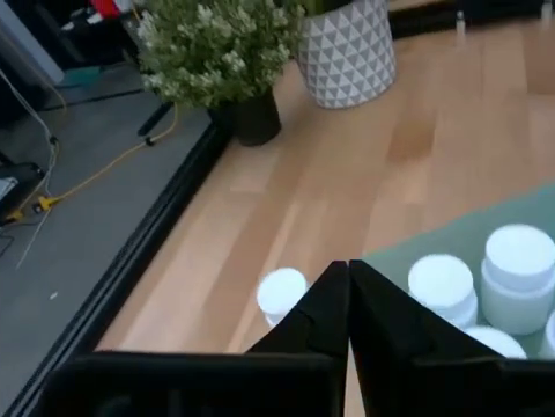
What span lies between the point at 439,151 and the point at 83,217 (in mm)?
2313

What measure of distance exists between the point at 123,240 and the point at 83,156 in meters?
1.271

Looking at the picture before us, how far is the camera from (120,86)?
368.2 cm

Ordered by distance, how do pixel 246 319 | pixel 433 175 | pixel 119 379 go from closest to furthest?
pixel 119 379 → pixel 246 319 → pixel 433 175

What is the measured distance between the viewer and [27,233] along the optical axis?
239.3cm

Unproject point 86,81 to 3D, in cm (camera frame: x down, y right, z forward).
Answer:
(-136.6, -205.8, 416.3)

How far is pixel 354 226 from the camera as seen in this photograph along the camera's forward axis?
1.158ft

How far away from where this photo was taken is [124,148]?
2.749 metres

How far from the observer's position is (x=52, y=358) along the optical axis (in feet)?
1.155

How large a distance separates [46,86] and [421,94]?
4.456m

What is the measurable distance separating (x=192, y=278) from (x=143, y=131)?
2661 mm

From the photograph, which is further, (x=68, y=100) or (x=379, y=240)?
(x=68, y=100)

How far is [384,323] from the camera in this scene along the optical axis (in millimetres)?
67

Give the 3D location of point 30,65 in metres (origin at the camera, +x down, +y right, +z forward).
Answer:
(-1.409, -2.429, 3.834)

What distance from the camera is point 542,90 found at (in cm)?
38.6

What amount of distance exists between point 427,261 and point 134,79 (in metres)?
3.972

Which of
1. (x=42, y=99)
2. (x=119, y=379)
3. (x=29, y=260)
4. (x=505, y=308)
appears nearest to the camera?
(x=119, y=379)

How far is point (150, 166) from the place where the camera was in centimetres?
242.4

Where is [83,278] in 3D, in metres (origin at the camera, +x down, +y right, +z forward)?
(0.341, -0.939, 1.870)

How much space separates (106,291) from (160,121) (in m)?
2.711

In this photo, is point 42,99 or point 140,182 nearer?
point 140,182

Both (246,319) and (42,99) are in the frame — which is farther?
(42,99)

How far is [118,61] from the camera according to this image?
4.034 metres
